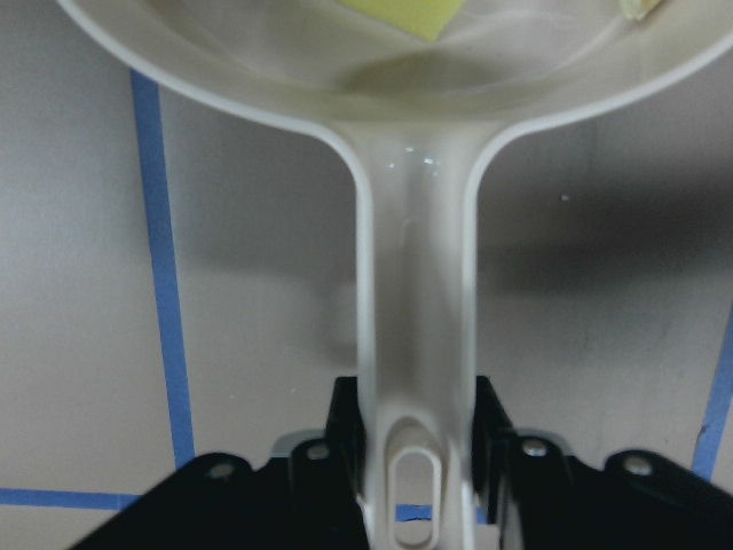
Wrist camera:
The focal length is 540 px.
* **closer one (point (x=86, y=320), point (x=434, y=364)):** Point (x=434, y=364).
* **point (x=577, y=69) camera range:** 18 centimeters.
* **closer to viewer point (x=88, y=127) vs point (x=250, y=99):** Point (x=250, y=99).
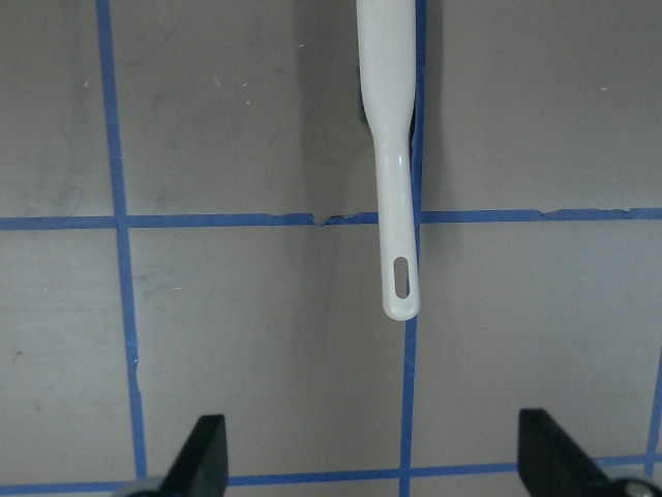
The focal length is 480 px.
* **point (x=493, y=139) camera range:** 39 centimeters.
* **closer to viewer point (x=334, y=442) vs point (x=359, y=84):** Point (x=359, y=84).
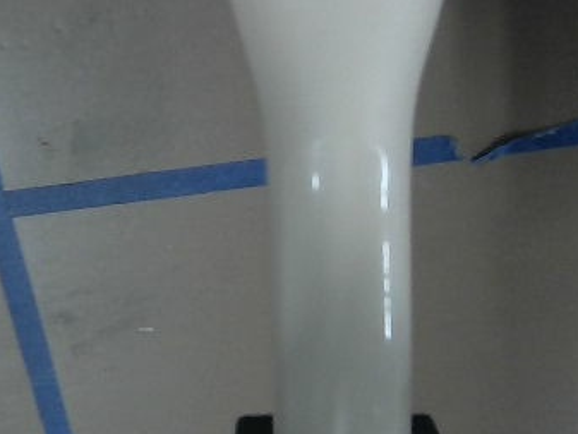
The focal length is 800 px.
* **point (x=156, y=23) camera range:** 24 centimeters.
